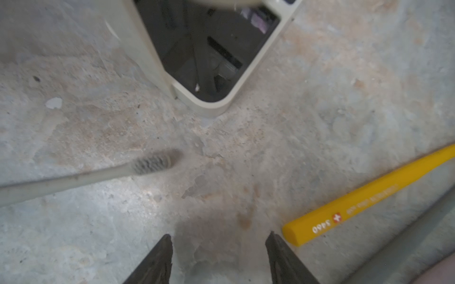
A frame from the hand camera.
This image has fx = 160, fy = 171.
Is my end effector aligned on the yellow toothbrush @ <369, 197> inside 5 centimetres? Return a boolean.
false

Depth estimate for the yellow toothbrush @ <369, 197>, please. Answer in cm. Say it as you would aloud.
eleven centimetres

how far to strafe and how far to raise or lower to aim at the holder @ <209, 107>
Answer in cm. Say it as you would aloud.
left one centimetre; up seven centimetres

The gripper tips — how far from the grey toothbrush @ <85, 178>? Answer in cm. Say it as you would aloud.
nine centimetres

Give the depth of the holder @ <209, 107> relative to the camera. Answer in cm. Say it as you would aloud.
nine centimetres

